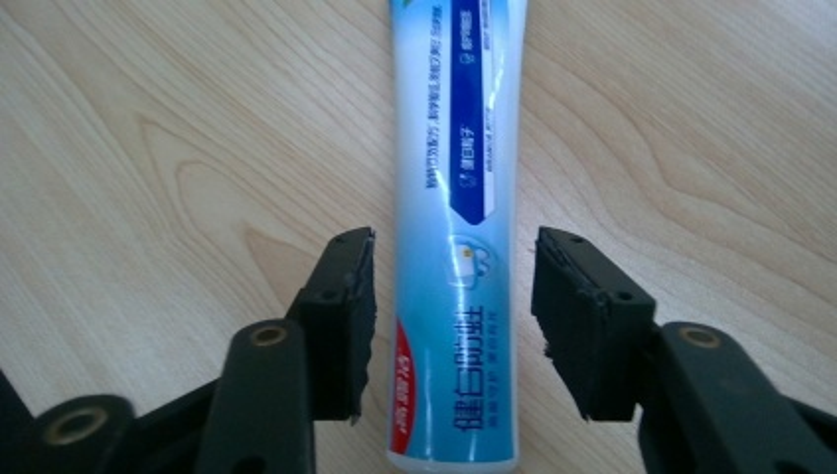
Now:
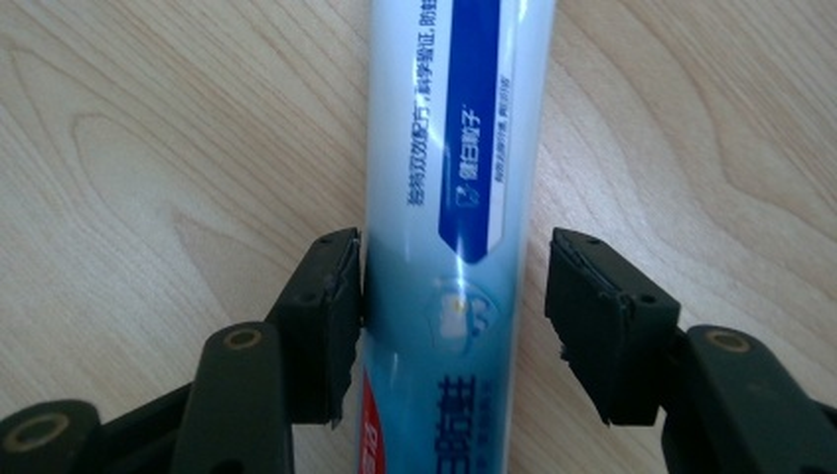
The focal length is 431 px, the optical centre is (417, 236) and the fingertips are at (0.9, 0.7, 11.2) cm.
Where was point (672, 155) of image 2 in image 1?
[622, 168]
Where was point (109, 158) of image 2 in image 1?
[201, 191]
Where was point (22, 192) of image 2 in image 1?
[133, 218]
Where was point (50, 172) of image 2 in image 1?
[156, 203]
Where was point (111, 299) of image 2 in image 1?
[190, 298]
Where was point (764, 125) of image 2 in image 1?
[687, 144]
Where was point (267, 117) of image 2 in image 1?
[320, 157]
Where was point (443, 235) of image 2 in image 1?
[452, 205]
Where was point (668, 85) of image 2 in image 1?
[611, 121]
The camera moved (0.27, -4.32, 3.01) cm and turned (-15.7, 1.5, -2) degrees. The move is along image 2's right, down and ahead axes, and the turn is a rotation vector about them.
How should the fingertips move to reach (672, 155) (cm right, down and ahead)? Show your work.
Match in image 1: (622, 168)
Lens distortion: small
With the camera's turn undone = (622, 168) rotated by (15.7, -1.5, 2) degrees = (629, 48)
Parallax in y = 48 - 155 = -107 px
Pixels from centre = 48 - 236 = -188 px
Depth = (focal length · move down - pixels from centre · move ahead) / parallax = (431 · (-4.32) - (-188) · 3.01) / (-107) = (-1861.92 - (-565.88)) / (-107) = -1296.04 / (-107) = 12.1 cm
Right of the camera = (x - centre x) · depth / focal length = (672 - 417) · 12.1 / 431 = 7.2 cm
Down from the camera = (y - centre y) · depth / focal length = (155 - 236) · 12.1 / 431 = -2.3 cm
Offset = (right, down, depth) - fingertips = (7.2, -2.3, 12.1) - (0.9, 0.7, 11.2) = (6.3, -3.0, 0.9) cm
If I closed now, would that point be between the fingertips? no
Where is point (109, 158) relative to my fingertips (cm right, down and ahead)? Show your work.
Match in image 1: (201, 191)
Lens distortion: small
With the camera's turn undone = (201, 191) rotated by (15.7, -1.5, 2) degrees = (174, 55)
Parallax in y = 55 - 158 = -103 px
Pixels from centre = 55 - 236 = -181 px
Depth = (focal length · move down - pixels from centre · move ahead) / parallax = (431 · (-4.32) - (-181) · 3.01) / (-103) = (-1861.92 - (-544.81)) / (-103) = -1317.11 / (-103) = 12.8 cm
Right of the camera ≈ -9.3 cm
Down from the camera ≈ -2.3 cm
Offset = (right, down, depth) - fingertips = (-9.3, -2.3, 12.8) - (0.9, 0.7, 11.2) = (-10.2, -3.0, 1.6) cm
If I closed now, would that point be between the fingertips? no
